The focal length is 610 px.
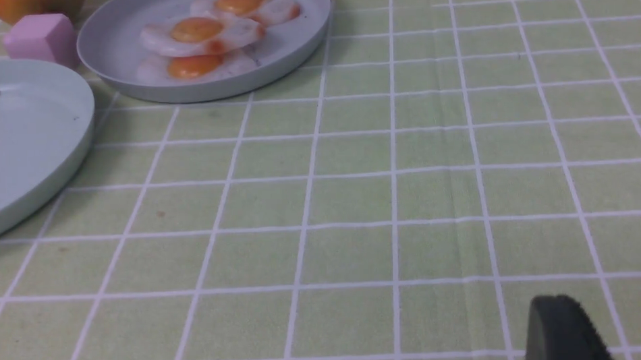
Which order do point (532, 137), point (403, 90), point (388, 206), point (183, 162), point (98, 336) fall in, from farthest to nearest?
point (403, 90), point (183, 162), point (532, 137), point (388, 206), point (98, 336)

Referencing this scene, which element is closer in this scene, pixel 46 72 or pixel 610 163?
pixel 610 163

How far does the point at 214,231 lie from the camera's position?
13.08 inches

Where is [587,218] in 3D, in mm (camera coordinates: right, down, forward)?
(136, 20, 302)

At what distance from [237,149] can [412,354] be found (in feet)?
0.586

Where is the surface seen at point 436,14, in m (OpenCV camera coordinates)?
(0.091, -0.129, 0.475)

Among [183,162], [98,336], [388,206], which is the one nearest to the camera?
[98,336]

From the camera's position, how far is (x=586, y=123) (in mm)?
357

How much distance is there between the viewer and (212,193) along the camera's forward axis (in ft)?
1.165

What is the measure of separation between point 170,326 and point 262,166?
114 mm

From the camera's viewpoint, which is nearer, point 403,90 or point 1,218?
point 1,218

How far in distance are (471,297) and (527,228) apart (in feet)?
0.172

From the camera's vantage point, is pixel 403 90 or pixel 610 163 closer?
pixel 610 163

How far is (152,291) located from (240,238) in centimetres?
5.0

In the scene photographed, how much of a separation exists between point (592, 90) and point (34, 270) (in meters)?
0.340

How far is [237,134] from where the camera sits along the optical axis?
15.49 inches

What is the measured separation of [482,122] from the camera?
37.0cm

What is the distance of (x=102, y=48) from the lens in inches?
18.88

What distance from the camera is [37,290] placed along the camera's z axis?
0.318 meters

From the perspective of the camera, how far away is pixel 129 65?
0.465 meters

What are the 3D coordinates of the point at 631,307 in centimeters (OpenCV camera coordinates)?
(13.8, 5.7, 26.1)

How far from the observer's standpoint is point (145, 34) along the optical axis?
459 mm

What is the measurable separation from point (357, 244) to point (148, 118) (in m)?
0.185
